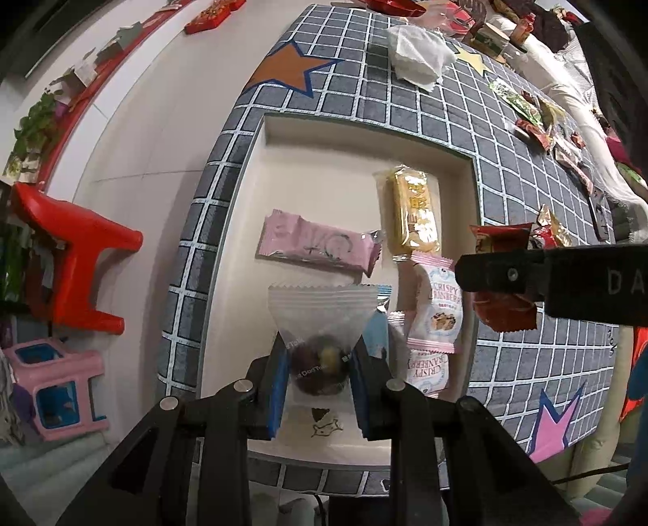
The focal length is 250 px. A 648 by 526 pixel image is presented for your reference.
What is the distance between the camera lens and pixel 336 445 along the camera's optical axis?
17.0 cm

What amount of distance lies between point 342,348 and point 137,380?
94.1cm

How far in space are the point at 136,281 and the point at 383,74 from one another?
0.92 metres

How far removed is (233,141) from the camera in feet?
0.69

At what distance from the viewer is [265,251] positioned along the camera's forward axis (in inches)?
7.59

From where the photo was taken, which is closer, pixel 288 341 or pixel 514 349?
pixel 288 341

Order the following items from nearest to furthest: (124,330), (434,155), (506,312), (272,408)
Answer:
(272,408) < (506,312) < (434,155) < (124,330)

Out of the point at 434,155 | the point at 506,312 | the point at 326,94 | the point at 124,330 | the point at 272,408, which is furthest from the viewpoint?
the point at 124,330

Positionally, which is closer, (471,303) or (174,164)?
(471,303)

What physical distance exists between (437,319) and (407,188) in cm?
11.1

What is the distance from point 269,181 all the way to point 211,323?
129 mm

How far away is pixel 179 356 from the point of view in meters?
0.18

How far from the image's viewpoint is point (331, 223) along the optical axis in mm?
201

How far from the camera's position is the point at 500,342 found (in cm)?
19.4

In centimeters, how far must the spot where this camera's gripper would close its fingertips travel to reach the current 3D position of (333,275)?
7.3

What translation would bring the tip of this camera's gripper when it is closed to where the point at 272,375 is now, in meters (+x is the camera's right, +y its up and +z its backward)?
(-0.016, -0.001, 0.047)

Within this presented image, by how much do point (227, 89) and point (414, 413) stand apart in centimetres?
123.9

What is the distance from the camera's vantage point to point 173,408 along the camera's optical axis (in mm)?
63

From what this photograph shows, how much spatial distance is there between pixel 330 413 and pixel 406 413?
126 mm

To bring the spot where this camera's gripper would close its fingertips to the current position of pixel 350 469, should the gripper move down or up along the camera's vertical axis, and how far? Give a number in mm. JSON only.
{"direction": "down", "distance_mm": 111}

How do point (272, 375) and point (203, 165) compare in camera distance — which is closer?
point (272, 375)

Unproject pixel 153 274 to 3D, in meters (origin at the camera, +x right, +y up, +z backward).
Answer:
(-0.567, 0.003, -0.721)

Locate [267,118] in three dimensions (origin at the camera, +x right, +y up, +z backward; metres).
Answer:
(-0.046, 0.140, -0.187)

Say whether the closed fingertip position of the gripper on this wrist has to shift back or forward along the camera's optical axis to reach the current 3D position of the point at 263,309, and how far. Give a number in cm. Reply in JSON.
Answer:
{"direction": "forward", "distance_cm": 5.9}

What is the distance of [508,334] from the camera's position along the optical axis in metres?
0.20

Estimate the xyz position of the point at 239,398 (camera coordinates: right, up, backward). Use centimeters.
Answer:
(-2.5, -3.9, -7.0)

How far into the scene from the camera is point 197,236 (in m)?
0.20
